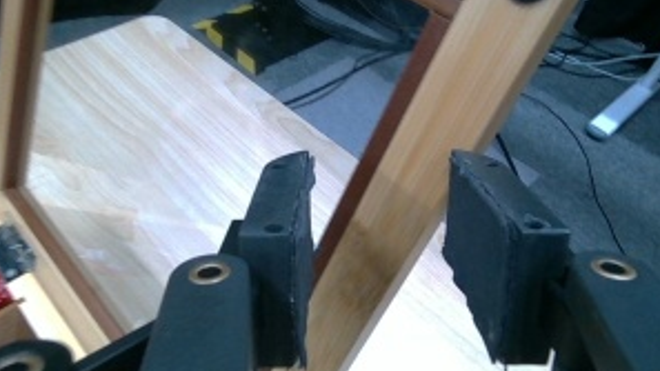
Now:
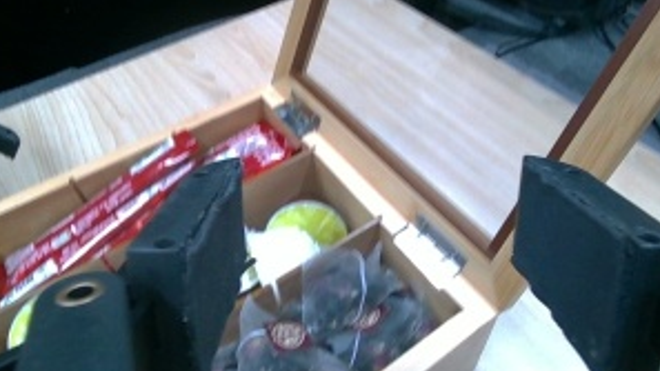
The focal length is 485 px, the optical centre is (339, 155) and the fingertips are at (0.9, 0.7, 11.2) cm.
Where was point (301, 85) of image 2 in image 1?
[15, 207]
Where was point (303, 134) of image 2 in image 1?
[13, 277]
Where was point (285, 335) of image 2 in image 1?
out of view
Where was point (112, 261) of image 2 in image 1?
out of view
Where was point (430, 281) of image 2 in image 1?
out of view
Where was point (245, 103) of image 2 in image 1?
out of view
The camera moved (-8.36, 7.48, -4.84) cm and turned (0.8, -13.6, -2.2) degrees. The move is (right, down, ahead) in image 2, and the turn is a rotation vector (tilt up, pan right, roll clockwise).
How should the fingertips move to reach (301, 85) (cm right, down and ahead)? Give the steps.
Same point in image 1: (15, 207)
Lens distortion: small
Corrected for the turn = (15, 207) rotated by (-0.8, 13.6, 2.2) degrees = (159, 199)
Parallax in x = 159 − 301 = -142 px
Pixels from centre = 159 − 339 = -180 px
Depth = (focal length × move right − pixels from centre × move ahead) ÷ parallax = (485 × (-8.36) − (-180) × (-4.84)) ÷ (-142) = (-4054.6 − 871.2) ÷ (-142) = -4925.8 ÷ (-142) = 34.7 cm
Right of the camera = (x − centre x) × depth ÷ focal length = (301 − 339) × 34.7 ÷ 485 = -2.7 cm
Down from the camera = (y − centre y) × depth ÷ focal length = (85 − 155) × 34.7 ÷ 485 = -5.0 cm
From the fingertips = (right, down, depth) − fingertips = (-2.7, -5.0, 34.7) − (0.9, 0.7, 11.2) = (-3.6, -5.7, 23.5) cm
Is that point where the fingertips would close? no
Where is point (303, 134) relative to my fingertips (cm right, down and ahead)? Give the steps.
Same point in image 1: (13, 277)
Lens distortion: small
Corrected for the turn = (13, 277) rotated by (-0.8, 13.6, 2.2) degrees = (155, 260)
Parallax in x = 155 − 303 = -148 px
Pixels from centre = 155 − 339 = -184 px
Depth = (focal length × move right − pixels from centre × move ahead) ÷ parallax = (485 × (-8.36) − (-184) × (-4.84)) ÷ (-148) = (-4054.6 − 890.56) ÷ (-148) = -4945.16 ÷ (-148) = 33.4 cm
Right of the camera = (x − centre x) × depth ÷ focal length = (303 − 339) × 33.4 ÷ 485 = -2.5 cm
Down from the camera = (y − centre y) × depth ÷ focal length = (134 − 155) × 33.4 ÷ 485 = -1.4 cm
From the fingertips = (right, down, depth) − fingertips = (-2.5, -1.4, 33.4) − (0.9, 0.7, 11.2) = (-3.4, -2.1, 22.2) cm
Is that point where the fingertips would close? no
